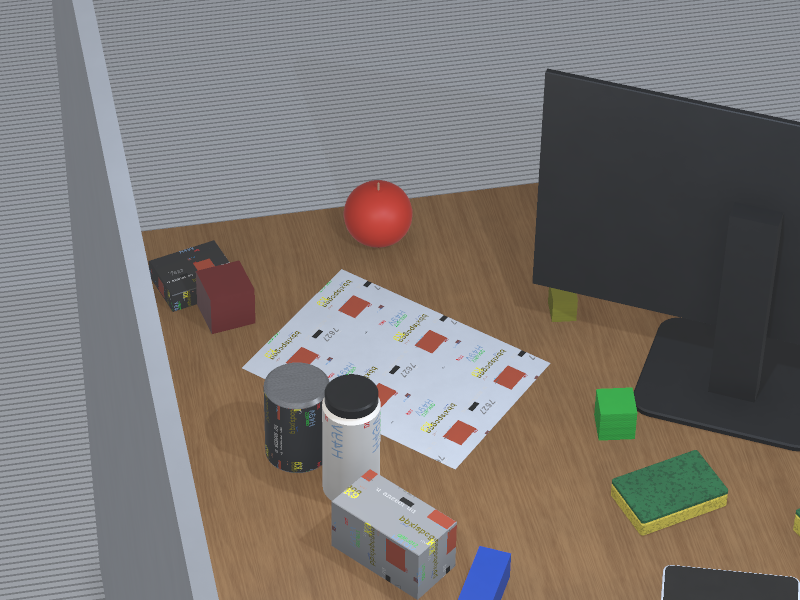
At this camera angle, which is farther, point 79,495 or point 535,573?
point 79,495

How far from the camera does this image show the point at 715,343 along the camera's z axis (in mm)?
3259

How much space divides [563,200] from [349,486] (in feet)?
1.363

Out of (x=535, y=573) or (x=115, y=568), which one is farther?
(x=115, y=568)

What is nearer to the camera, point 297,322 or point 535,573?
point 535,573

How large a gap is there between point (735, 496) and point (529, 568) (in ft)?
0.855

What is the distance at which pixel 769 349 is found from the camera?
11.043ft

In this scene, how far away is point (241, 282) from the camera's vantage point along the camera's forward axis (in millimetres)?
3373

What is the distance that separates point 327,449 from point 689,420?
0.438m

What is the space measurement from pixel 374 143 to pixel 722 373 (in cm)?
143.0

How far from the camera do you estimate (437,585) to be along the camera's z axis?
309.7cm

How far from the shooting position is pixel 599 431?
3.254 metres

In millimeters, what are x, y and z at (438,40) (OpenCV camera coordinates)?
(65, -439, 4817)

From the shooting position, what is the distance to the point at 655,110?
10.174ft

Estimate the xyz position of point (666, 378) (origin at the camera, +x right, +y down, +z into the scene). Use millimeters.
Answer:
(311, 92, 3327)

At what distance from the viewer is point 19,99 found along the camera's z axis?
468.3 cm

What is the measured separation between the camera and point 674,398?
3.302m
